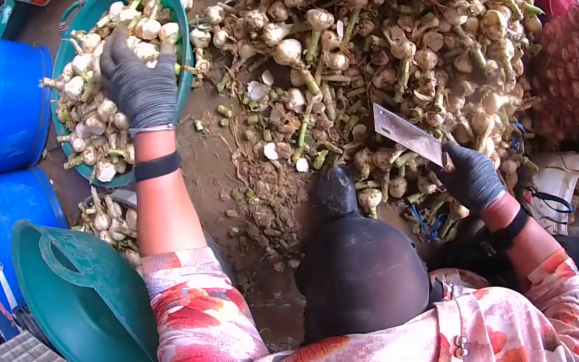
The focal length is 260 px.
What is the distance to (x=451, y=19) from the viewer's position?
1.083 feet

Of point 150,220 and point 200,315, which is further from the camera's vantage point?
point 150,220

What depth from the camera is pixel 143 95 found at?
263mm

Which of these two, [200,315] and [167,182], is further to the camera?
[167,182]

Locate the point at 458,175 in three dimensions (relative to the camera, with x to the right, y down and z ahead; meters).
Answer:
(0.254, -0.007, 0.333)

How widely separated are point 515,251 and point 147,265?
500 mm

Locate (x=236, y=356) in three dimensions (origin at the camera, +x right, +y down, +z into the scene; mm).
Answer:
(-51, 158, 193)

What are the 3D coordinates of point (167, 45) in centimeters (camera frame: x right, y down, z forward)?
(-16.7, -17.6, 28.5)

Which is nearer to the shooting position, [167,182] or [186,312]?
[186,312]

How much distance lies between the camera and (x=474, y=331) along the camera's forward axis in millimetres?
159

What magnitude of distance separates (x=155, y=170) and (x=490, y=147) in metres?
0.603

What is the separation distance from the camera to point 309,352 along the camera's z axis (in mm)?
192

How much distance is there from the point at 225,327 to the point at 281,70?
545 millimetres

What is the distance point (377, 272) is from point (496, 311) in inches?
5.50

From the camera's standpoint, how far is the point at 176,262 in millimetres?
274

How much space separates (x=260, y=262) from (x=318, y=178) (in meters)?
0.293

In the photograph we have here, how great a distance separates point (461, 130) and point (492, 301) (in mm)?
386

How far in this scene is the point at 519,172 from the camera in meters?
0.526

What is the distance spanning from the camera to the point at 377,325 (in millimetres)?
184

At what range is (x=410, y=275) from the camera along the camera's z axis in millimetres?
200

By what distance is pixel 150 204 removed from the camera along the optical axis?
0.898 feet
